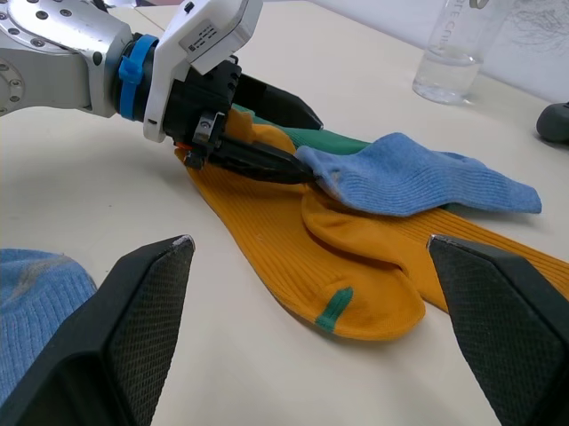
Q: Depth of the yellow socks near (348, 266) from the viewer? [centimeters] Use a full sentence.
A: In this image, the depth of the yellow socks near (348, 266) is roughly 20.2 cm.
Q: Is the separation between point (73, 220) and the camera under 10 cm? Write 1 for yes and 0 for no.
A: 0
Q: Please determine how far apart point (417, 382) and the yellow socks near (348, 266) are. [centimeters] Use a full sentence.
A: Measured in 3D, the distance from point (417, 382) to the yellow socks near (348, 266) is 6.8 cm.
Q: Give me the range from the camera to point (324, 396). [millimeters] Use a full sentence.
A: Relative to the camera, point (324, 396) sits at a depth of 154 mm.
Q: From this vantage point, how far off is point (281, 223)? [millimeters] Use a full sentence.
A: In this image, the depth of point (281, 223) is roughly 227 mm.
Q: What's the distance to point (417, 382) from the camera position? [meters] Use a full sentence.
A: Along the camera's viewing axis, point (417, 382) is 0.163 m out.
